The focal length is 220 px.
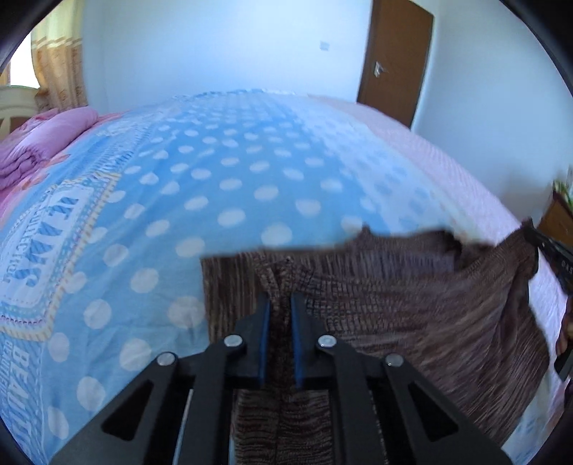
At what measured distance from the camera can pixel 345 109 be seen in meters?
0.76

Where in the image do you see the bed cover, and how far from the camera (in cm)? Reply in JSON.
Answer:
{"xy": [233, 186], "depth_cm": 28.5}

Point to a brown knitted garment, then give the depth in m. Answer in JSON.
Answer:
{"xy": [412, 297], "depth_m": 0.157}

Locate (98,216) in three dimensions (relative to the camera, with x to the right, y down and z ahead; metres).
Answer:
(-0.249, -0.038, 0.221)

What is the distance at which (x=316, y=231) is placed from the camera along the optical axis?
0.753 feet

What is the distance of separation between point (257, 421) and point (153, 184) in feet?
1.04

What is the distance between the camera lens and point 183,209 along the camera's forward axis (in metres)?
0.25

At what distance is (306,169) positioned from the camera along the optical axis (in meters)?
0.32

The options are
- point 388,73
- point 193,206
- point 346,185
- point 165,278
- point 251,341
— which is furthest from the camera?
point 388,73

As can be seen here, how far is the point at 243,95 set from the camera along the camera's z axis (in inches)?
32.87

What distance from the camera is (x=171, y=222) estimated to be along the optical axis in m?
0.23

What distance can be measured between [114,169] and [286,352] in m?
0.41

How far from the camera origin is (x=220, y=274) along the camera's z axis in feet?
0.54

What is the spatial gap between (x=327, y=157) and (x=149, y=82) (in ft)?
6.65

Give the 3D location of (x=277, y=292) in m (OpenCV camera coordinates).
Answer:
(-0.002, 0.029, 0.129)

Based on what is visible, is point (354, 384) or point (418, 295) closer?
point (354, 384)

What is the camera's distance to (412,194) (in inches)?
12.41

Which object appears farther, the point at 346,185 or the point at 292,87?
the point at 292,87

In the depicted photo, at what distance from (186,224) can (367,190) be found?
24.9 centimetres
